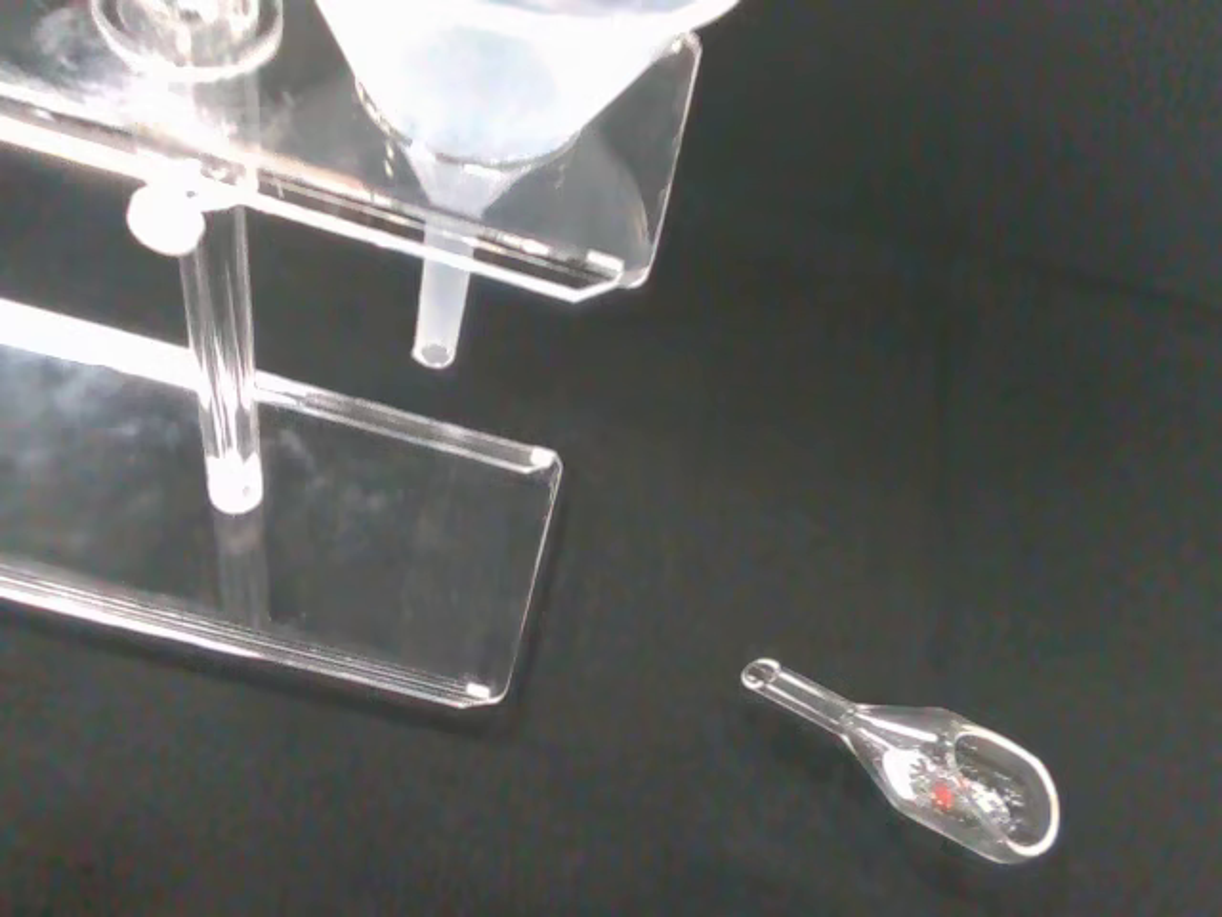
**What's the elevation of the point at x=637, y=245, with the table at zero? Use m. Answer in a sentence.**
Its height is 0.191 m.

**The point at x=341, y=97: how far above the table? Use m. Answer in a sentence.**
Its height is 0.189 m.

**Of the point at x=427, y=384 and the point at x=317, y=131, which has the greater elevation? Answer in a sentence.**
It's the point at x=317, y=131.

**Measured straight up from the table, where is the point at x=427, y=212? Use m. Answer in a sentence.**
It's 0.190 m up.

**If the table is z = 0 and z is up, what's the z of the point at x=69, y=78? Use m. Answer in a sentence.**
It's 0.188 m up.

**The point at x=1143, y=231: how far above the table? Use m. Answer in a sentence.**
It's 0.000 m up.

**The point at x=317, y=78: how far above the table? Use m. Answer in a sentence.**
Its height is 0.189 m.

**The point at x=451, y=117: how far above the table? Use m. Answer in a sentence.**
Its height is 0.209 m.

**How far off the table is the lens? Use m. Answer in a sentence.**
It's 0.347 m up.

